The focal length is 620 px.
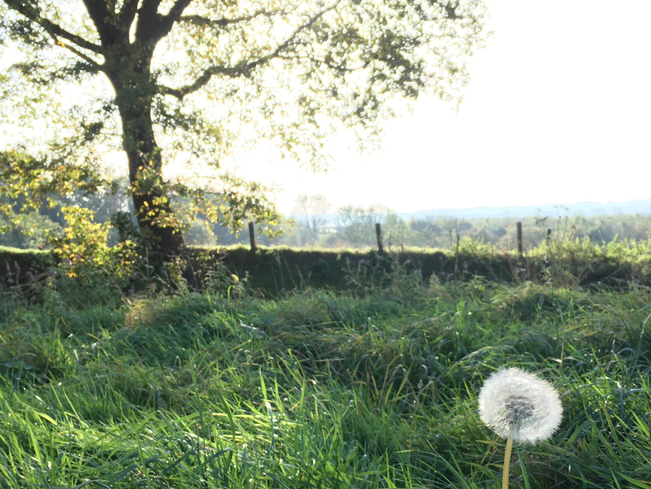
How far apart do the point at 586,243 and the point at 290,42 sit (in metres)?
7.54

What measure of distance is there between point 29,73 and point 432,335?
1144cm

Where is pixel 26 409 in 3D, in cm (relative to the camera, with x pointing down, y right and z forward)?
(83, -151, 306)

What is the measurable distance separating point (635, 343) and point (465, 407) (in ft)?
5.12

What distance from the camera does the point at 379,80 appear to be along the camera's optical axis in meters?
13.6

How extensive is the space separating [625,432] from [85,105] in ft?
38.3

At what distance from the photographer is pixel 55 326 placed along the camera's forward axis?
550 centimetres

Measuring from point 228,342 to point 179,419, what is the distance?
1.84 m

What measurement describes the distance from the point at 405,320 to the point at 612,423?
7.79 feet

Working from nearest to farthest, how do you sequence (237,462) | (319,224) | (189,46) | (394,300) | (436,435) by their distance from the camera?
1. (237,462)
2. (436,435)
3. (394,300)
4. (189,46)
5. (319,224)

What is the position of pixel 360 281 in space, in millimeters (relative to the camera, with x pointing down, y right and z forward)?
(463, 433, 7542)

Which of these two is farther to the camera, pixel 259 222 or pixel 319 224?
pixel 319 224

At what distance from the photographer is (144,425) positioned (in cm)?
274

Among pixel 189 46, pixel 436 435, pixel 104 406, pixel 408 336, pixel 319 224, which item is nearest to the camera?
pixel 436 435

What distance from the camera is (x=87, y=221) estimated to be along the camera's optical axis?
34.3ft

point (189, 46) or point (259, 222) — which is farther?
point (189, 46)

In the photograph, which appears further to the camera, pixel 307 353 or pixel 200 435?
pixel 307 353

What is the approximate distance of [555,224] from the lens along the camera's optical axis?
8074 mm

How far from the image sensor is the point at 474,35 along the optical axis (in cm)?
1440

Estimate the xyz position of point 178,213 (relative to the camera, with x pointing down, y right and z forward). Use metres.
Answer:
(-0.52, -2.60, 11.01)

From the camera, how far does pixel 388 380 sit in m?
3.69

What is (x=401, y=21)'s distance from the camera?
1361cm

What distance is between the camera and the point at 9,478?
2239 mm
